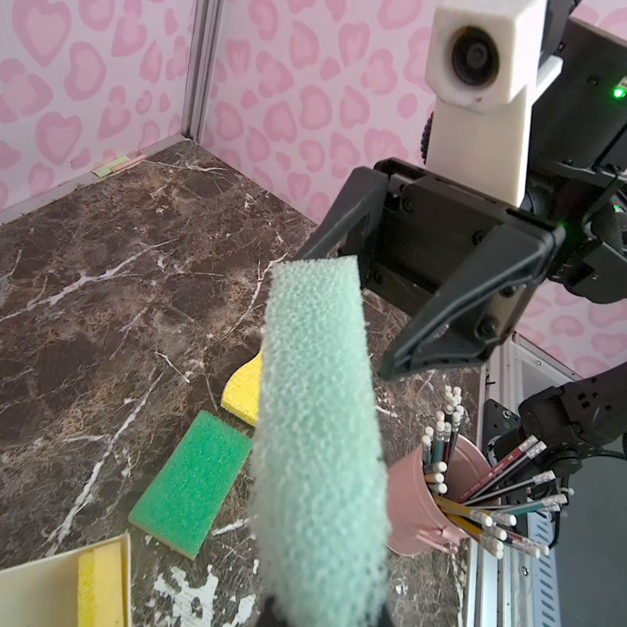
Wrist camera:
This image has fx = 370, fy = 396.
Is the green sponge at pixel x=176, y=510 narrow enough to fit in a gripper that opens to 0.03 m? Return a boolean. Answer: false
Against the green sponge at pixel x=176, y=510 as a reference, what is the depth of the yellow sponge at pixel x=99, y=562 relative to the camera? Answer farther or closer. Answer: closer
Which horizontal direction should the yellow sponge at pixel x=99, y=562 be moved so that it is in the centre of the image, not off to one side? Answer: right
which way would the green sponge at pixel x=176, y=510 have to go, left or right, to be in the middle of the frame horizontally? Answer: right
